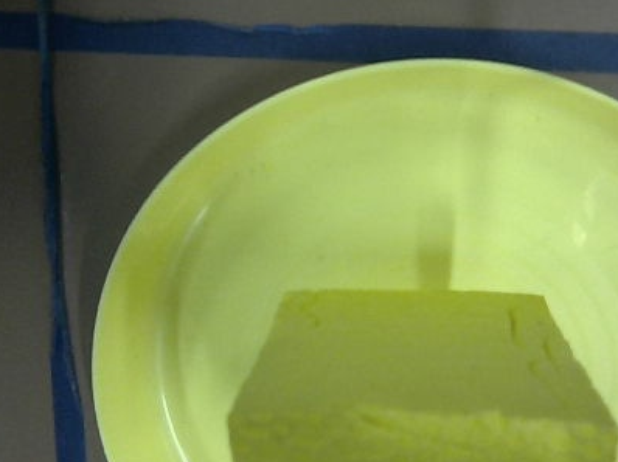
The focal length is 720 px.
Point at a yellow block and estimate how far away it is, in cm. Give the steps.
Location: (423, 422)
Endpoints: (229, 428), (617, 428)
Apparent span = 617 - 229 = 388 px
Physical span ≈ 6.3 cm
Distance = focal length × physical span / apparent span = 720 × 6.3 / 388 = 11.7 cm
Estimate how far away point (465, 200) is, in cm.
19.6
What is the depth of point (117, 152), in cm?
20.6
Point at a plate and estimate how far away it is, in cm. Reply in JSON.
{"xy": [477, 205], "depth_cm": 19.6}
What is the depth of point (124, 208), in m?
0.210
